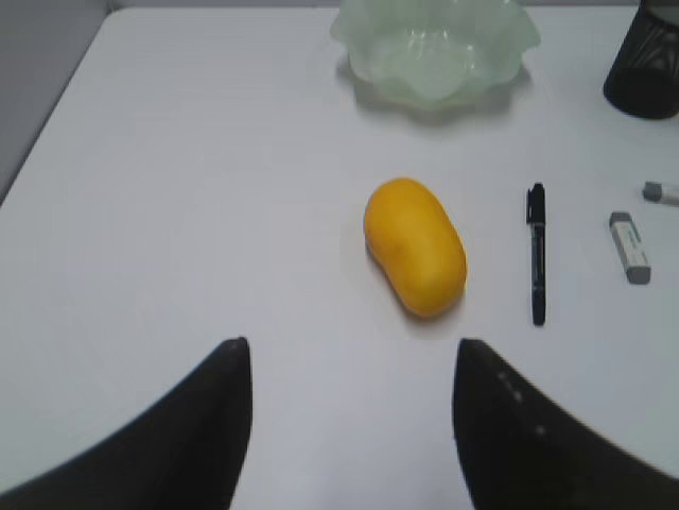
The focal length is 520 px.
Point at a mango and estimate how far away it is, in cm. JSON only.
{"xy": [414, 241], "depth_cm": 36.8}
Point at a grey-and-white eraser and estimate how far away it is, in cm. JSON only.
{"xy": [623, 228], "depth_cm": 43.0}
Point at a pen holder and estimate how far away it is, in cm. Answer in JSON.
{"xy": [642, 82], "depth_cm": 50.6}
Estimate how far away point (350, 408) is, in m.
0.346
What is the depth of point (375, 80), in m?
0.517
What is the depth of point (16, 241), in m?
0.435
